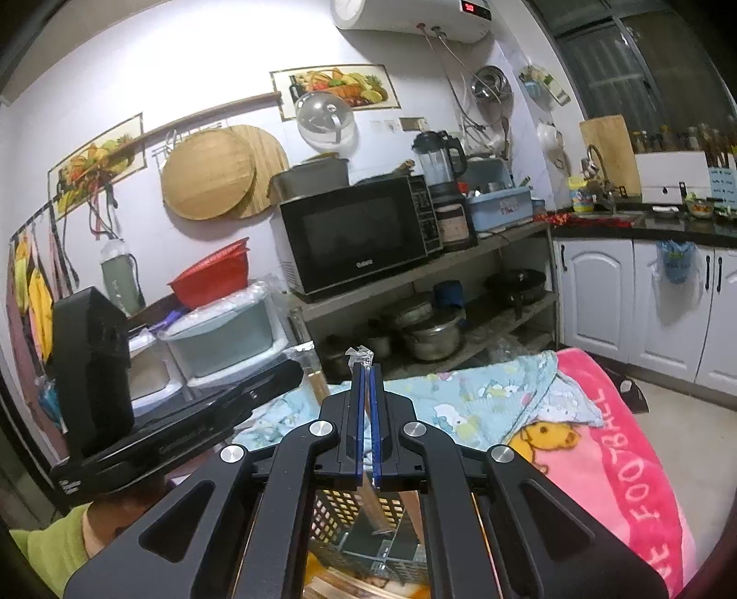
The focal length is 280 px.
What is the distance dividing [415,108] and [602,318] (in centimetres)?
137.0

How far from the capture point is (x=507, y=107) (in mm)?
1204

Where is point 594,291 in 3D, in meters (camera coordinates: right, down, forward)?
(1.047, -0.053, 0.985)

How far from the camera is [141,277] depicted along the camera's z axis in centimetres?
84.4

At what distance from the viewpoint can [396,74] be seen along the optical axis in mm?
1103

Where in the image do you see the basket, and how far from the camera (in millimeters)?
[335,510], 290 millimeters

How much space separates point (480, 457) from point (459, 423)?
422mm

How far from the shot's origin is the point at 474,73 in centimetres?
117.3

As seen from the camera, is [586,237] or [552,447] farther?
[586,237]

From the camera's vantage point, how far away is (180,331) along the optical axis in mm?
632

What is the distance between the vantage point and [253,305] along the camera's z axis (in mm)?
699

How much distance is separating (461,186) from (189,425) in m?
1.101

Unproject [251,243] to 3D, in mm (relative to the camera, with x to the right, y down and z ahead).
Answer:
(-435, -225, 1002)

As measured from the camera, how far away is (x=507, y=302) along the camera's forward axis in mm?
1190

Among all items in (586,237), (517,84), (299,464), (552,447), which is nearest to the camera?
(299,464)

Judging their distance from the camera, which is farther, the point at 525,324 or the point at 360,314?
the point at 525,324

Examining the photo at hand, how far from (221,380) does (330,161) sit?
2.239 feet

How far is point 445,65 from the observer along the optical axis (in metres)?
1.163
